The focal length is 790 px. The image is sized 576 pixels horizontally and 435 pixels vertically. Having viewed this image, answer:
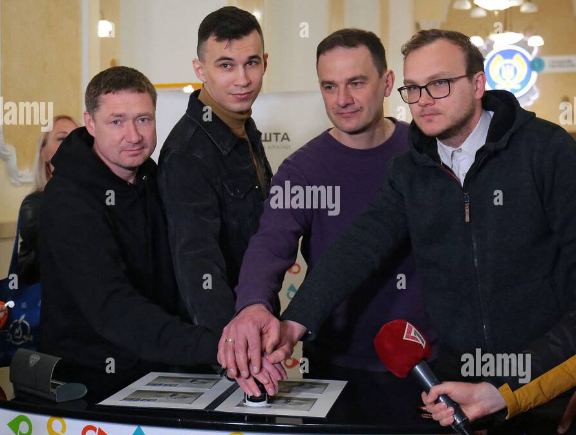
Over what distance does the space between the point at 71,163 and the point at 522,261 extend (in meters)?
1.46

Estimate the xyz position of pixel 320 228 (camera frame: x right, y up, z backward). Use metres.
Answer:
(0.11, -0.04, -2.73)

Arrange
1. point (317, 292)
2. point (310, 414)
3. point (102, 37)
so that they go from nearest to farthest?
1. point (310, 414)
2. point (317, 292)
3. point (102, 37)

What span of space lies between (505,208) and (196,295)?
0.98 m

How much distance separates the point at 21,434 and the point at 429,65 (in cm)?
155

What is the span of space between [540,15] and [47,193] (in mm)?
15489

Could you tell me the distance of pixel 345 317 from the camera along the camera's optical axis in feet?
8.84

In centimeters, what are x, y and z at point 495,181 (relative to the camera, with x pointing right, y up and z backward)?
(59, 10, -224)

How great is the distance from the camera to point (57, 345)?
2.54 meters

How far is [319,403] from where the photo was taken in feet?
6.72

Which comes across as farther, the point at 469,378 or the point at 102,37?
the point at 102,37

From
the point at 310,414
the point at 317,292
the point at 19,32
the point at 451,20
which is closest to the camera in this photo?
the point at 310,414

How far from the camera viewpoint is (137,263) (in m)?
2.62

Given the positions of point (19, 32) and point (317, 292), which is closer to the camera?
point (317, 292)

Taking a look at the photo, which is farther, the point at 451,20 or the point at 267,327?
the point at 451,20

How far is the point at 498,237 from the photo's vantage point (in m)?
2.22

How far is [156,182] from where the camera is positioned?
2765 mm

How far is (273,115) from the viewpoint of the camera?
429 cm

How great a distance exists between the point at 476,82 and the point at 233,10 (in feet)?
3.26

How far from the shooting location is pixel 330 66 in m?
2.75

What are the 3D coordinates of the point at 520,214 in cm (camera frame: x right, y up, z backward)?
(66, 1, -221)

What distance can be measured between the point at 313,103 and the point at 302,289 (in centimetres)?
206

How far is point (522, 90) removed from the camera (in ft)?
33.8
